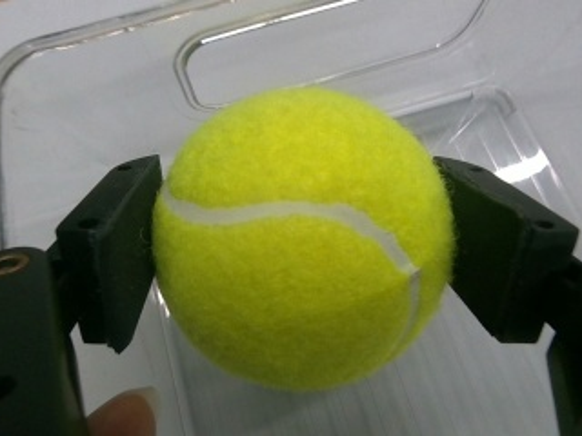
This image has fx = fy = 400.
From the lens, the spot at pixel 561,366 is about 75 millimeters away.
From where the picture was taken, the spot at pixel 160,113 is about 165 millimeters away.
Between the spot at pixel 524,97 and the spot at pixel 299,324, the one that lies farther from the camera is the spot at pixel 524,97.
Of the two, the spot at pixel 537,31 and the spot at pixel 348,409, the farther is the spot at pixel 537,31.
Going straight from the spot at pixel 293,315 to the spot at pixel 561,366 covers 50 millimeters.
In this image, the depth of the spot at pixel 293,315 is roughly 76 millimeters.
